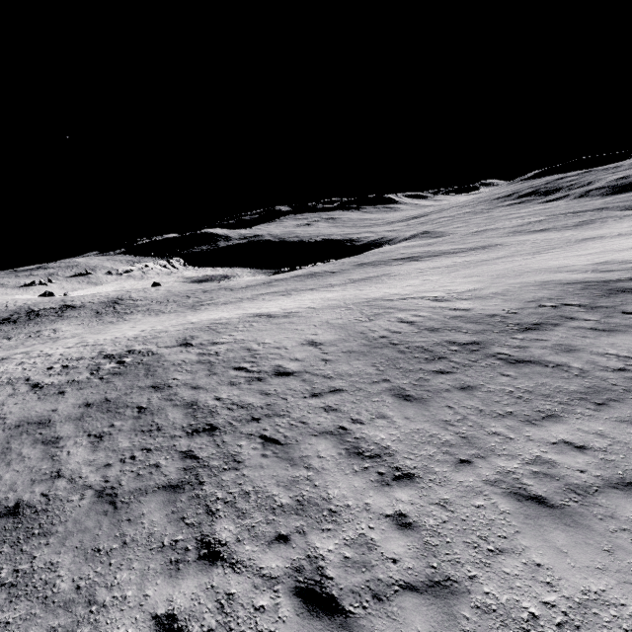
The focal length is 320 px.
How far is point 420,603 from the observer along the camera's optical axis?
14.9 feet

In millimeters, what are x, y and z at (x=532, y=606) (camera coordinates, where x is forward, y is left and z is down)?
(4277, -2934, 3936)

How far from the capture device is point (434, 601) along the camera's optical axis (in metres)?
4.53

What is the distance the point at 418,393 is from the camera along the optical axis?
31.7ft

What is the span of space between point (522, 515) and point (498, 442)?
76.0 inches

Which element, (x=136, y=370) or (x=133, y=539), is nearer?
(x=133, y=539)

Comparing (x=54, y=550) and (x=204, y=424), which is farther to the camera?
(x=204, y=424)

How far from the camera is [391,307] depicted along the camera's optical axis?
63.3ft

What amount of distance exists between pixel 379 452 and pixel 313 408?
2.78 meters

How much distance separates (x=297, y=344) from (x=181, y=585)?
34.6 ft

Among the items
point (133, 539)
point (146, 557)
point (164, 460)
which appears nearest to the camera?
point (146, 557)

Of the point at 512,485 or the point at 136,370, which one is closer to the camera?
the point at 512,485

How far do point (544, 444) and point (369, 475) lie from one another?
391 cm

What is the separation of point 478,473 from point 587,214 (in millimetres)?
86084

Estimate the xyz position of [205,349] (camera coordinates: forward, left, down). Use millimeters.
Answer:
(16875, 5880, 1767)

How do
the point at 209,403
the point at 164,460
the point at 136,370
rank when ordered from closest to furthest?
the point at 164,460
the point at 209,403
the point at 136,370

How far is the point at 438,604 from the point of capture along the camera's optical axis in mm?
4484

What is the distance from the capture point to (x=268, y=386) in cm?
1162

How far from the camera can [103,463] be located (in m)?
8.84

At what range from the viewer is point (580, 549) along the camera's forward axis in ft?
15.9

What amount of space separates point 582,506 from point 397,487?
3.14 m

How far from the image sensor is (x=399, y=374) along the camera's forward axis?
1093cm

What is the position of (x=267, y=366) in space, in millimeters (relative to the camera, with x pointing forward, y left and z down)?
(13281, 2054, 2137)
